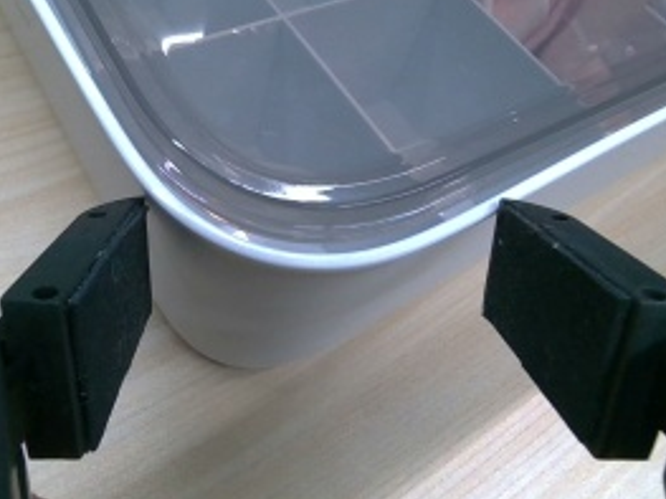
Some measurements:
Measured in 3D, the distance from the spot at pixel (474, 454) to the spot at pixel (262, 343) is 72 mm.
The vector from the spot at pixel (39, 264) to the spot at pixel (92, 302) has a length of 11 mm.
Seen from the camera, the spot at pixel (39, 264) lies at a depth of 75 mm.
